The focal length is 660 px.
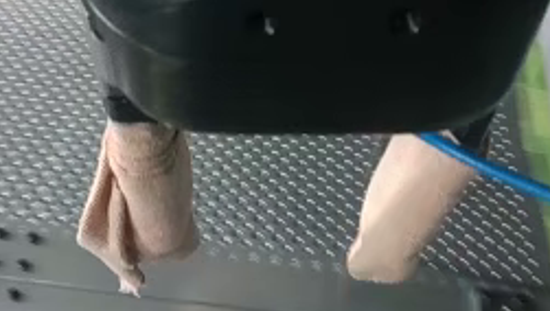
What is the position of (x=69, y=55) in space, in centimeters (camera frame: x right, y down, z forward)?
(-24.1, -11.7, 77.9)

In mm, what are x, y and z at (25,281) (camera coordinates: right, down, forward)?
(-222, 112, 579)

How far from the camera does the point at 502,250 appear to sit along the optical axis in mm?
666

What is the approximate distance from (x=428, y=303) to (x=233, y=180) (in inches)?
8.91

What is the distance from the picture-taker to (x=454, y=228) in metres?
0.677

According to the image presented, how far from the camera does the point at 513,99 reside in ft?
2.687

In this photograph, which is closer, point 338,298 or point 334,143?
point 338,298

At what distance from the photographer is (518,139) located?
2.536 feet

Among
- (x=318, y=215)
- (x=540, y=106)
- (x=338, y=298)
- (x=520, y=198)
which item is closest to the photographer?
(x=338, y=298)

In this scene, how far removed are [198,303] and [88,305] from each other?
96 mm

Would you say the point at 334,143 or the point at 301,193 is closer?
the point at 301,193

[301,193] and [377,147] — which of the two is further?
[377,147]

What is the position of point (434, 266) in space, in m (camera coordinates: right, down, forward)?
(0.154, 0.107, 0.644)

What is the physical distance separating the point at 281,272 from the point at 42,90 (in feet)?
1.123

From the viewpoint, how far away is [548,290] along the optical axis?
0.641 meters

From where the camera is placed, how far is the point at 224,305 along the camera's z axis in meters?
0.588

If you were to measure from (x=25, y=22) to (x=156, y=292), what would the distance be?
0.408 m

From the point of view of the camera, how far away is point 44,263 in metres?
0.593

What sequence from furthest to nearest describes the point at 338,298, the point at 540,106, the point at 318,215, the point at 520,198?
the point at 540,106
the point at 520,198
the point at 318,215
the point at 338,298

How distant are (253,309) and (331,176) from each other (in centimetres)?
18.2

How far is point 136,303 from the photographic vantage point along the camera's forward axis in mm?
579

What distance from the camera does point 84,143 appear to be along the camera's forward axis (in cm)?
69.4

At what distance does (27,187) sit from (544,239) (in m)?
0.520
